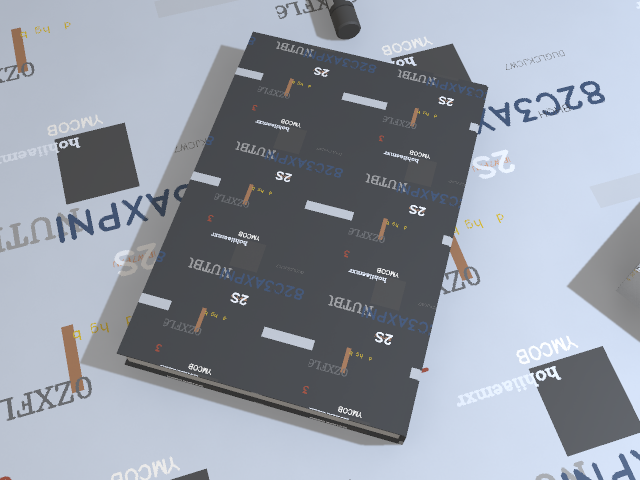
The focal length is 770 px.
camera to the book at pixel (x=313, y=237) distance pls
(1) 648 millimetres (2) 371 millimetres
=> (2)
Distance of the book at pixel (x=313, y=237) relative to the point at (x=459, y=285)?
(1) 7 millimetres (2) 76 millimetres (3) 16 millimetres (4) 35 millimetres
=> (2)
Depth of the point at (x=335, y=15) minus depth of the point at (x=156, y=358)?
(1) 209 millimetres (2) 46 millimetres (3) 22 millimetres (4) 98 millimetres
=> (4)
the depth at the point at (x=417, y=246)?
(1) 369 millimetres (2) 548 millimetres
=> (1)
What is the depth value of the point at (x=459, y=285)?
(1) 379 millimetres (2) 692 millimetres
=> (1)
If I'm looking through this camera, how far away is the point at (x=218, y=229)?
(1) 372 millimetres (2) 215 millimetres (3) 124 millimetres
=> (1)
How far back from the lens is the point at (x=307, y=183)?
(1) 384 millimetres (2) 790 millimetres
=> (1)
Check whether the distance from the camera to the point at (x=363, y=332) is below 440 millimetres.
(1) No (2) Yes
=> (2)
